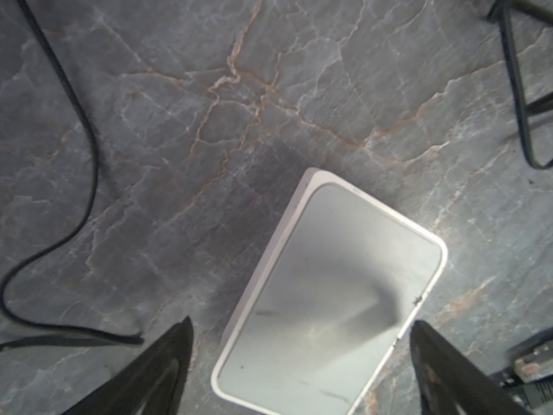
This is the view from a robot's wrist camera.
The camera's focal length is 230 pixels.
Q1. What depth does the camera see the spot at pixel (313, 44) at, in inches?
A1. 3.9 inches

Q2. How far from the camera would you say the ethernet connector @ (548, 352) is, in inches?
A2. 4.9 inches

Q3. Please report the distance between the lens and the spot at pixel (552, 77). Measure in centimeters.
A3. 10.0 centimeters

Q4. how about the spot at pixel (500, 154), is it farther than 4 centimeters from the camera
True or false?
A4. True

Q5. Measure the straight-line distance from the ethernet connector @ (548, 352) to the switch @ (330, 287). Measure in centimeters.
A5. 15.0 centimeters

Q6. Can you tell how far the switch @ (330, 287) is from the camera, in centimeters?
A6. 9.7 centimeters

